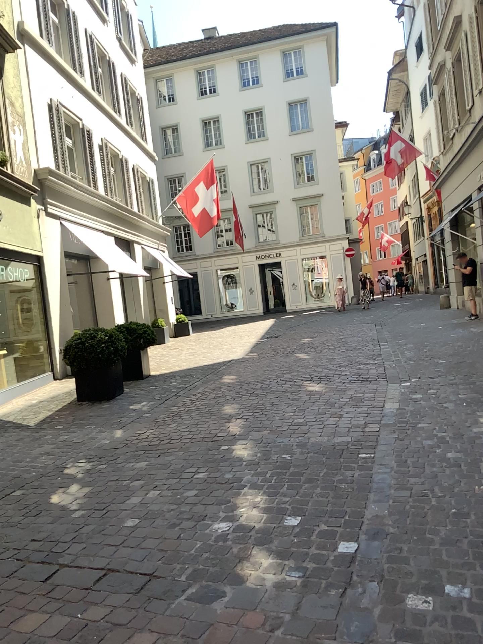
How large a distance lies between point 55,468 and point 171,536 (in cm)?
199

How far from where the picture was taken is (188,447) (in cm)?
452

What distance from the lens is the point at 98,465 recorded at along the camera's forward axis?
14.4ft

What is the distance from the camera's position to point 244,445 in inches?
174

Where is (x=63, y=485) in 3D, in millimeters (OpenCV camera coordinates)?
(-1345, 1239, 3984)

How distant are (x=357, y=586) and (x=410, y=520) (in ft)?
2.18

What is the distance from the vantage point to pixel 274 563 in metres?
2.48

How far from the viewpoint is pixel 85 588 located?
2.46 metres

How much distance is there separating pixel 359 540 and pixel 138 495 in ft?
5.21

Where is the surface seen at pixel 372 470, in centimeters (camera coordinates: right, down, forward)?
(86, 100, 353)

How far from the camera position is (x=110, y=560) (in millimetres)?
2689

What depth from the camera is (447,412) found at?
15.4 ft

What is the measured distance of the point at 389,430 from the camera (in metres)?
4.37

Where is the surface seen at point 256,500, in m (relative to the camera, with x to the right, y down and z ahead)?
(0.09, 1.09, 3.23)

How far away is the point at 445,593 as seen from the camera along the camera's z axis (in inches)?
84.1
